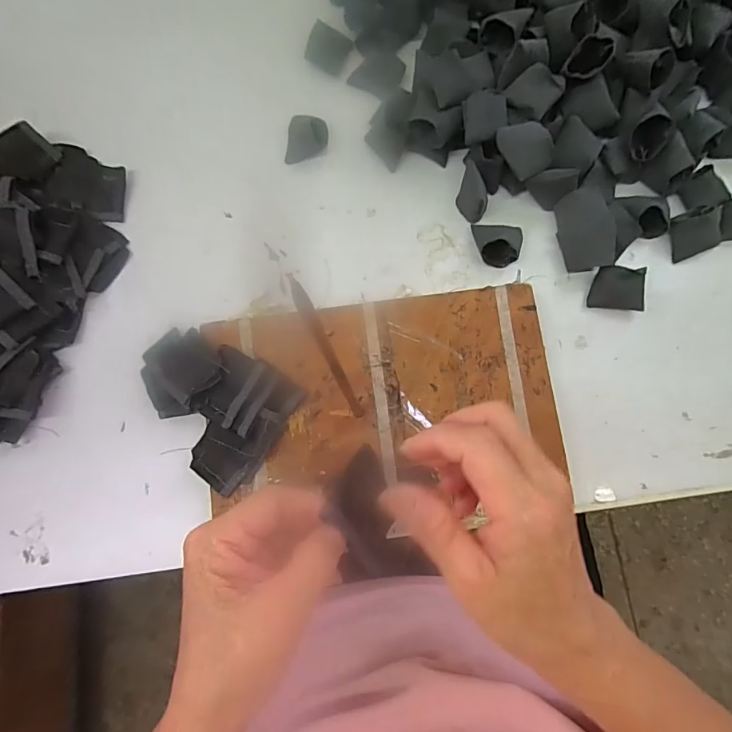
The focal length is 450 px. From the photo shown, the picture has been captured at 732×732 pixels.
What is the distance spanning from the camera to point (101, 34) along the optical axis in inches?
18.24

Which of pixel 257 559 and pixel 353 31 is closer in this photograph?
pixel 257 559

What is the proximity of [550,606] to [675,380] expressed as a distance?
27.0 centimetres

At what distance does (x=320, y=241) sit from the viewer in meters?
0.395

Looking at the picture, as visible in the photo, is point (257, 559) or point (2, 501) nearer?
point (257, 559)

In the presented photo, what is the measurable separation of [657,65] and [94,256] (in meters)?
0.478

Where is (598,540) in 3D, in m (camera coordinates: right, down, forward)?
(0.552, 0.415, 1.034)

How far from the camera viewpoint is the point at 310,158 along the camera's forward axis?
0.416m

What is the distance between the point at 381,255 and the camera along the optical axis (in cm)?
39.1

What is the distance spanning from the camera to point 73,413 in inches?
14.49

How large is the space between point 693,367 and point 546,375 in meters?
0.125

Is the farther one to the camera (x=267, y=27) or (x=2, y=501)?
(x=267, y=27)

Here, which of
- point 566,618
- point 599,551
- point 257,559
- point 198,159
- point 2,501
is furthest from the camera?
point 599,551

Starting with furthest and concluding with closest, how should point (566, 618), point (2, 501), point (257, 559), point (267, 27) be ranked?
1. point (267, 27)
2. point (2, 501)
3. point (257, 559)
4. point (566, 618)

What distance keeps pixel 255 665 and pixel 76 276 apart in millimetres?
340

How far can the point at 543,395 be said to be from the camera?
0.347m

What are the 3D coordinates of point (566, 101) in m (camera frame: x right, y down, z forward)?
(0.167, -0.219, 0.378)

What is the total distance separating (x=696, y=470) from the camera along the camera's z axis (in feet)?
1.121

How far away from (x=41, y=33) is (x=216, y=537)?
54.5 cm

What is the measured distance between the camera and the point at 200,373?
0.343 meters

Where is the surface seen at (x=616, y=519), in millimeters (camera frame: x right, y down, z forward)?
(596, 365, 1039)

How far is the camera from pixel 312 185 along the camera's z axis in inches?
16.17

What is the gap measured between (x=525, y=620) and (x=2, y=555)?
15.06 inches
